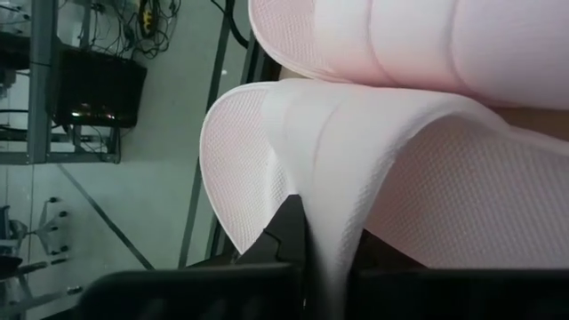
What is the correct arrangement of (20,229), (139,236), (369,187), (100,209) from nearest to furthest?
1. (369,187)
2. (139,236)
3. (100,209)
4. (20,229)

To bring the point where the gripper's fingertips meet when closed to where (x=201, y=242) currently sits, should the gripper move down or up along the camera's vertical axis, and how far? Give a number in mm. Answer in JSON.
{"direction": "down", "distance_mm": 436}

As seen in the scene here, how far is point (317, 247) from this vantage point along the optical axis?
3.01 inches

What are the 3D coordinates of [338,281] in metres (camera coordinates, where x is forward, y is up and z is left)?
(0.072, -0.030, -0.013)

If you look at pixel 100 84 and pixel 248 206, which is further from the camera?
pixel 100 84

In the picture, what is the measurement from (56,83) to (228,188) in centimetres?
212.3

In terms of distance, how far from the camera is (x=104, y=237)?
8.130 ft

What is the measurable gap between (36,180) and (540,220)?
4.790 meters

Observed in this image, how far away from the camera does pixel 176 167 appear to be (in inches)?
70.42

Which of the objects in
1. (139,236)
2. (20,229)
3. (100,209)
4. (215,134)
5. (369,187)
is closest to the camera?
(369,187)

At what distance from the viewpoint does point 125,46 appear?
6.908 ft

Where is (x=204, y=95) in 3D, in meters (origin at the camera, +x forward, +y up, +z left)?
(1.612, 0.378, 0.464)

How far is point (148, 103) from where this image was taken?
1.984 meters

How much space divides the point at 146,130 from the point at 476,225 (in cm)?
219.3

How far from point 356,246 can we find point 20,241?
4.056 m

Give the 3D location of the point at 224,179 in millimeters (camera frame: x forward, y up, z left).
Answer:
(154, -9, 33)

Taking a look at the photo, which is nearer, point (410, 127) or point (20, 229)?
point (410, 127)

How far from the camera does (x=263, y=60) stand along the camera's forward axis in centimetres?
20.1

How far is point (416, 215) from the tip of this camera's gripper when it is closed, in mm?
40

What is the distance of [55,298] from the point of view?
8.702 ft

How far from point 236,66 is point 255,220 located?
140.6 cm

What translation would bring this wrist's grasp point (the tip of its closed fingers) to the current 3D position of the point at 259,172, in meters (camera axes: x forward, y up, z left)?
(0.038, 0.014, 0.024)

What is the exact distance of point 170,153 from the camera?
1.835m

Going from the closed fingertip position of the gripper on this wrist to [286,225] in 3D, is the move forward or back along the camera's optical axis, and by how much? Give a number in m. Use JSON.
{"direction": "back", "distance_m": 0.029}

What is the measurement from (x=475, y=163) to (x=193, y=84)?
1.743m

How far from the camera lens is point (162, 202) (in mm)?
1896
